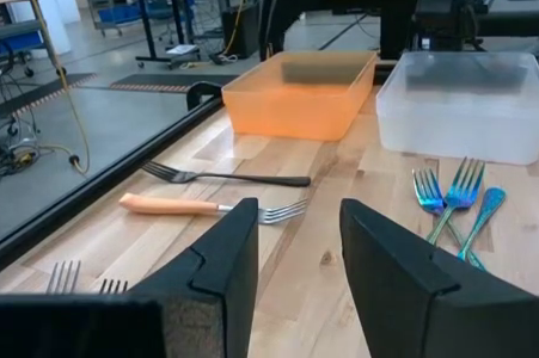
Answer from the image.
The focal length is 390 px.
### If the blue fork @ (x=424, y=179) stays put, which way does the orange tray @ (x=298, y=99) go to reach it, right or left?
right

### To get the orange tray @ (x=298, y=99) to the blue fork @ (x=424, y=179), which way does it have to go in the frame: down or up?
down

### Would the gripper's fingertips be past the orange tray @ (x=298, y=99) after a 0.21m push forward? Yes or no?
No

